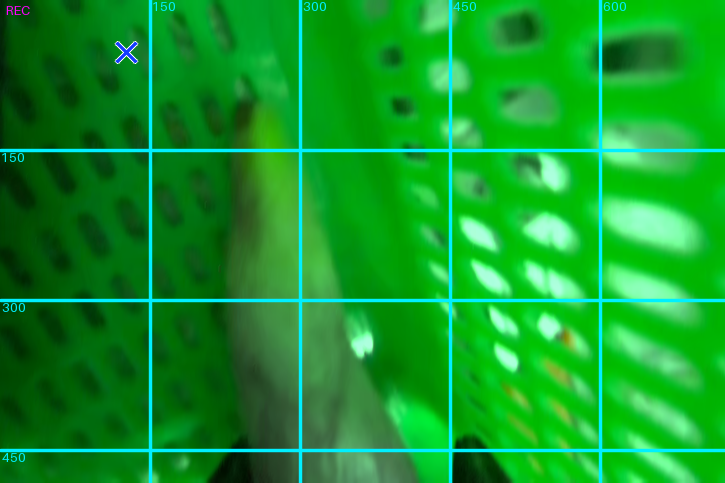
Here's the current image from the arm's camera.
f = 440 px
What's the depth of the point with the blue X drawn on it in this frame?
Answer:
7.3 cm
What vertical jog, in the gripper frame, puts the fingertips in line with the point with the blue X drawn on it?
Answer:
7.8 cm up
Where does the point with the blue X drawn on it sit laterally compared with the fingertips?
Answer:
3.8 cm left
